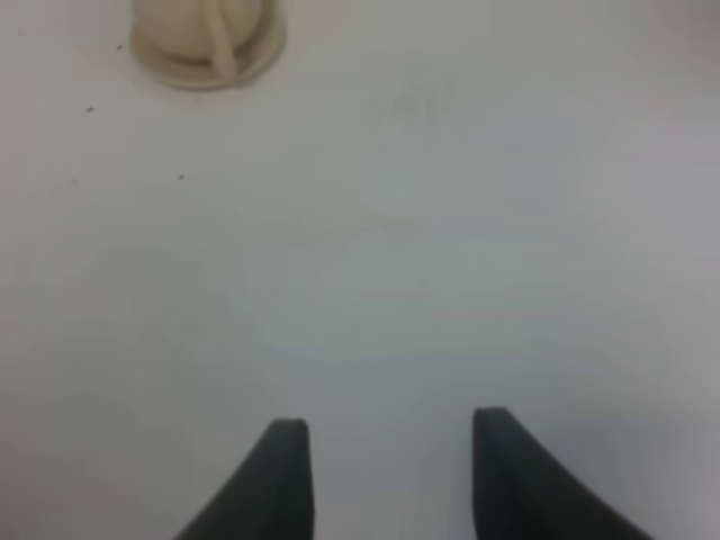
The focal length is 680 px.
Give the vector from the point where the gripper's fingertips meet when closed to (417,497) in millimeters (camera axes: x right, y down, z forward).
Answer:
(25, 84, 227)

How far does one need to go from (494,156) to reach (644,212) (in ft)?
0.337

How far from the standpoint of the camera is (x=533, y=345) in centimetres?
39.4

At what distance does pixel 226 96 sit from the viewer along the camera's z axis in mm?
501

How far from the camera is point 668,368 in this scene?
38.9 cm

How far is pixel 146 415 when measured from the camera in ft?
1.208

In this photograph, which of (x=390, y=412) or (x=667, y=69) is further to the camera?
(x=667, y=69)

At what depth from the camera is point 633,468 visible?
0.358 metres

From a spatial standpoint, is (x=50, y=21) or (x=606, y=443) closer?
(x=606, y=443)

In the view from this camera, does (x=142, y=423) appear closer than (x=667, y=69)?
Yes

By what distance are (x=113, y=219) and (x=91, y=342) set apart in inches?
3.44

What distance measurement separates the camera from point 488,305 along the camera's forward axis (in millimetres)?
408

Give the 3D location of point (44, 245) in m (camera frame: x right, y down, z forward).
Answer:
(-0.196, -0.016, 0.427)

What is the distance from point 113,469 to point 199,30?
28.4 centimetres

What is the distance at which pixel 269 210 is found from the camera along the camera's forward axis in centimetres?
44.3

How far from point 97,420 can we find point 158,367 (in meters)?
0.041

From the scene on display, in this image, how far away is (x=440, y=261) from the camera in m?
0.423

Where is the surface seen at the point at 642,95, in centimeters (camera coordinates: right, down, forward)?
(20.4, -12.8, 50.3)

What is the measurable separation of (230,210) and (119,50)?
0.181m

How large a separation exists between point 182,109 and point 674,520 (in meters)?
0.400

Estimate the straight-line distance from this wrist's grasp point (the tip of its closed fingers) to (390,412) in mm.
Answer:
255

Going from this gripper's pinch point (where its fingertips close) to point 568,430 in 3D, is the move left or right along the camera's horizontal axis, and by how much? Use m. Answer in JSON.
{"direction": "right", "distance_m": 0.107}

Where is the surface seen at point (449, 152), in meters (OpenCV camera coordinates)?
(0.060, -0.081, 0.471)

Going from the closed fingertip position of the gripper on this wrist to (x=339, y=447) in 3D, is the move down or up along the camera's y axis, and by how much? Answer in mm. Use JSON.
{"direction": "down", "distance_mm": 63}

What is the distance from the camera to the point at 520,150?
473 mm
